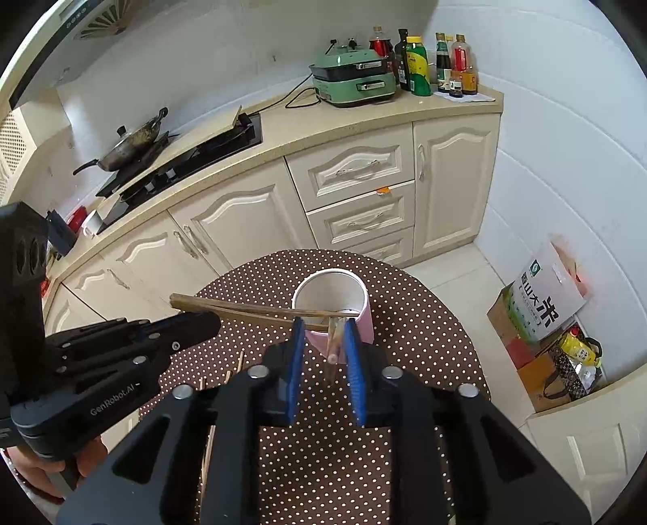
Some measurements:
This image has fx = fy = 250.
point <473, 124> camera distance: 65.4 centimeters
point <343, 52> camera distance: 61.4 centimeters
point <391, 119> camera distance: 61.5 centimeters
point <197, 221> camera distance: 72.0 centimeters
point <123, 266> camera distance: 75.0 centimeters
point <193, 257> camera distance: 82.1 centimeters
